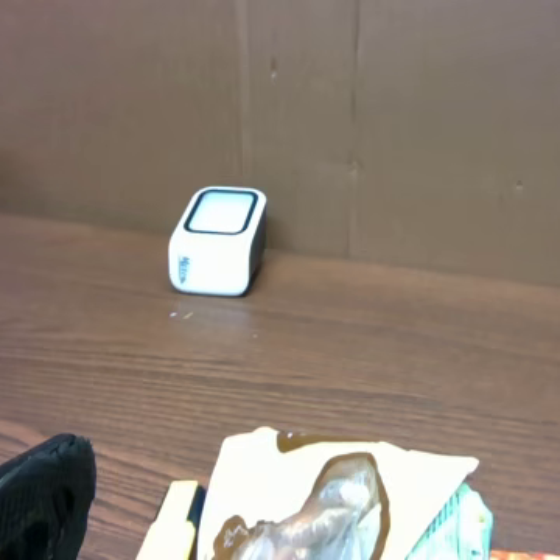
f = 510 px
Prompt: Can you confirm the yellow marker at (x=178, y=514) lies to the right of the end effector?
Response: No

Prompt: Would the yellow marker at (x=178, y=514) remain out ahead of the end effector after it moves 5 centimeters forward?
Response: Yes

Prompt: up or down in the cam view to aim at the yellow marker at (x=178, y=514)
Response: Down

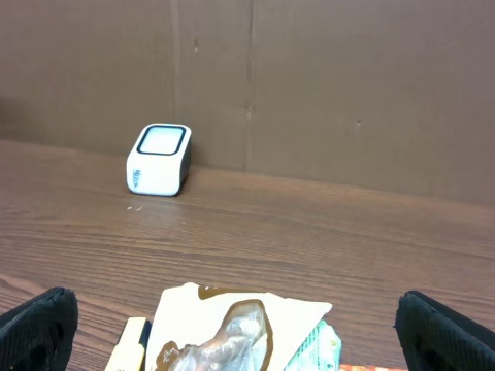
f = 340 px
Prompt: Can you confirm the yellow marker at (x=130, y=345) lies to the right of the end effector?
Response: No

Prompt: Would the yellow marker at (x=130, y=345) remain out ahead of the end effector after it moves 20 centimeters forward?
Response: No

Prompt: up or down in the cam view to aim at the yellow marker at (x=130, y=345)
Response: Down

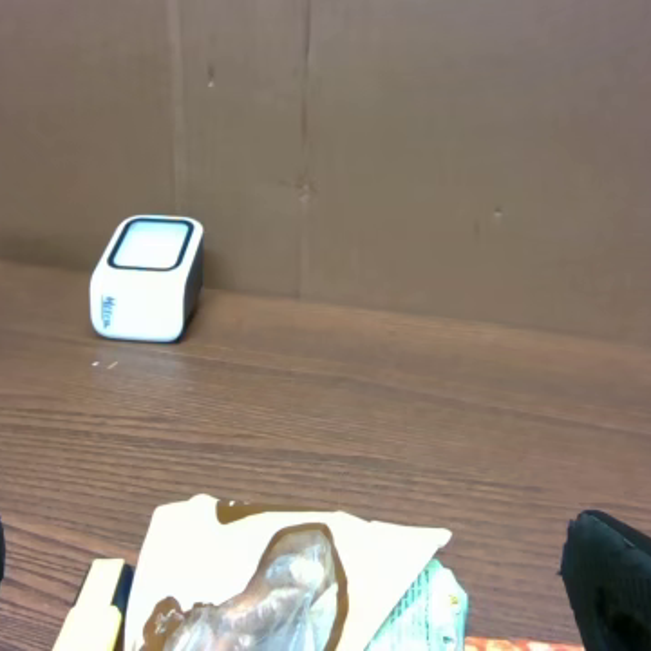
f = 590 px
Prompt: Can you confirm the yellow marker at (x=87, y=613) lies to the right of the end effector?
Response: No

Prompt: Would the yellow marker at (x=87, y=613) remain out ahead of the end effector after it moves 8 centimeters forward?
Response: Yes

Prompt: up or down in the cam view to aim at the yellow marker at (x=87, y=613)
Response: Down

